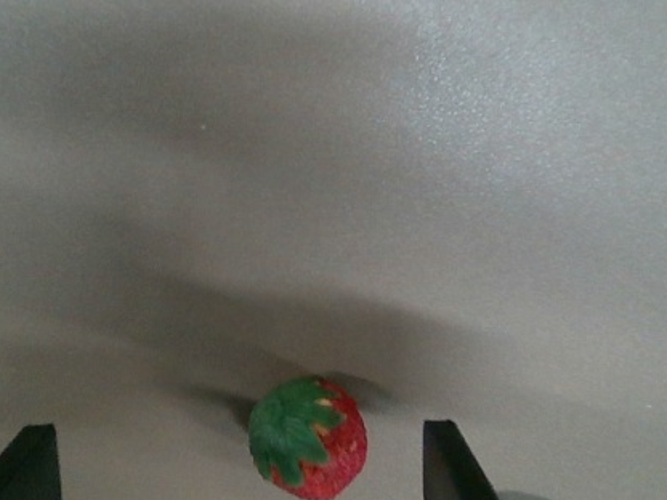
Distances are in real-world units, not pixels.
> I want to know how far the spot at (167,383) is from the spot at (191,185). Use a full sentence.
As the crow flies, the spot at (167,383) to the spot at (191,185) is 5.9 cm.
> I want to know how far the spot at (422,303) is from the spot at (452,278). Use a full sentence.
As the crow flies, the spot at (422,303) to the spot at (452,278) is 1.1 cm.
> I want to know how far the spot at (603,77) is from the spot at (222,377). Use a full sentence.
As the crow flies, the spot at (603,77) to the spot at (222,377) is 13.0 cm.
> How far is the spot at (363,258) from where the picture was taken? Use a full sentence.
Seen from the camera, the spot at (363,258) lies at a depth of 17.1 cm.
